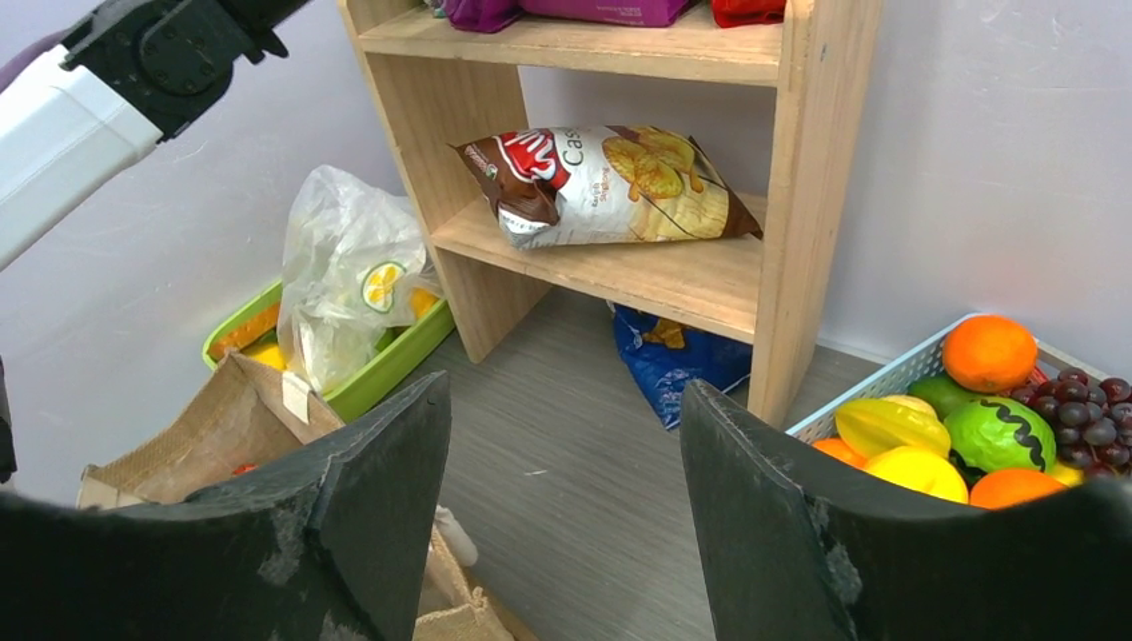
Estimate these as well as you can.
> To centre the lemon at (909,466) in the shot, which way should the camera pan, left or right?
A) right B) left
A
> Where should a highlight box go to cover the lemon, right or left?
A) left B) right
B
